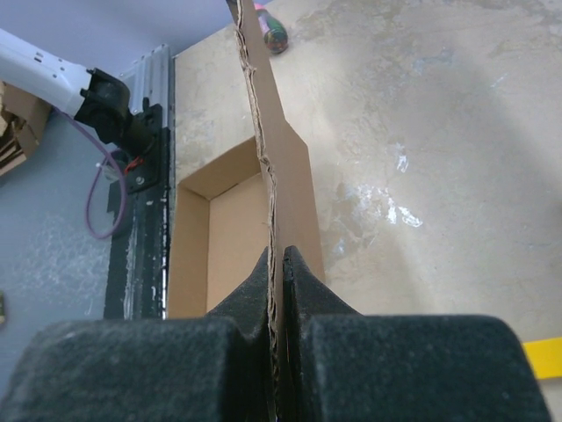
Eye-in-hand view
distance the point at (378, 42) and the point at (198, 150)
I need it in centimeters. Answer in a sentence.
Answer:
In the real scene, the point at (378, 42) and the point at (198, 150) are separated by 34.0 cm, point to point.
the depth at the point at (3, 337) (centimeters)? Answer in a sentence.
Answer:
From the lens, the point at (3, 337) is about 58.6 cm away.
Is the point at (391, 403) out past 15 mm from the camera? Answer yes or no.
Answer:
Yes
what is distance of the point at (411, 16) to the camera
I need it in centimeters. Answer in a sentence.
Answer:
The point at (411, 16) appears at a camera distance of 52.8 cm.
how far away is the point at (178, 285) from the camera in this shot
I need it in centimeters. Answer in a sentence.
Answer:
The point at (178, 285) lies at roughly 42.9 cm from the camera.
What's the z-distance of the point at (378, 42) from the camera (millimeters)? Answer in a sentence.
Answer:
From where the picture was taken, the point at (378, 42) is about 534 mm away.
